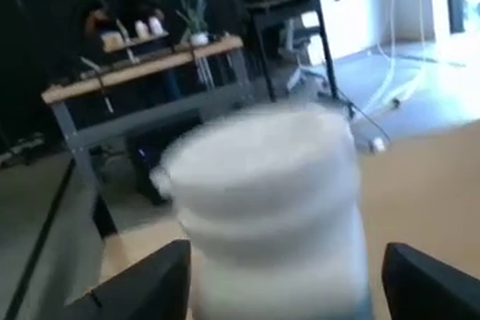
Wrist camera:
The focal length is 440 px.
- What lateral offset do the fingertips have to make up to be aligned with the white medicine bottle, in m?
- 0.005 m left or so.
- As the gripper's camera sees it, which way, up or down, to aim at the white medicine bottle?
- Camera frame says up.
